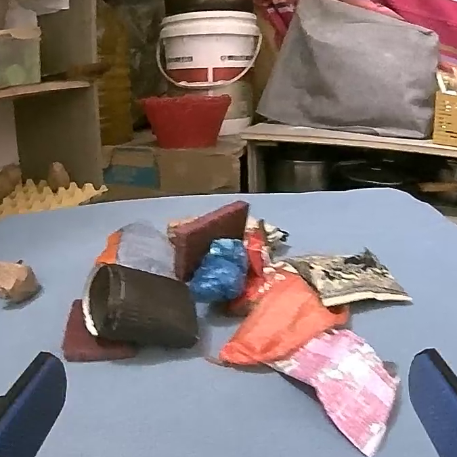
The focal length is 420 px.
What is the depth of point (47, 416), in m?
0.093
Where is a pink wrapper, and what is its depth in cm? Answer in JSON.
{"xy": [347, 394], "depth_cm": 24.1}
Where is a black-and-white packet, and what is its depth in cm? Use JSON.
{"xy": [354, 275], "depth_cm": 38.5}
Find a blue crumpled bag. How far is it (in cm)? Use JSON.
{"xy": [221, 269], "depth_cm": 35.4}
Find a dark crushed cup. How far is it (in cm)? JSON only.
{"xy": [139, 309], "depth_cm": 29.3}
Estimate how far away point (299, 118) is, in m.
1.154
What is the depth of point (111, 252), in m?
0.374
